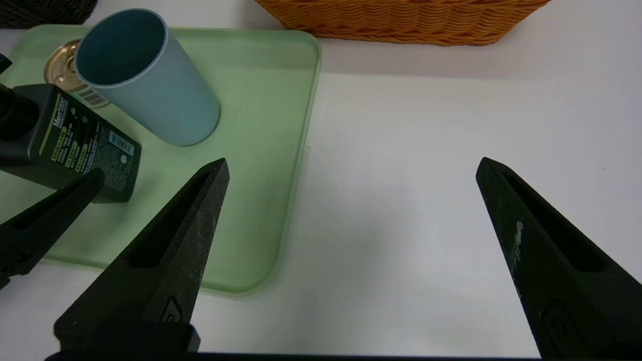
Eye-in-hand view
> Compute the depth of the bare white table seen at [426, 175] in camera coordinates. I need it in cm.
28.1 centimeters
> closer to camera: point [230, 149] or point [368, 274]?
Point [368, 274]
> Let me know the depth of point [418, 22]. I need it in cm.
29.7 centimeters
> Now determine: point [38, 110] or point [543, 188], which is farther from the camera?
Point [543, 188]
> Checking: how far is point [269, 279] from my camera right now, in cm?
26.2 centimeters
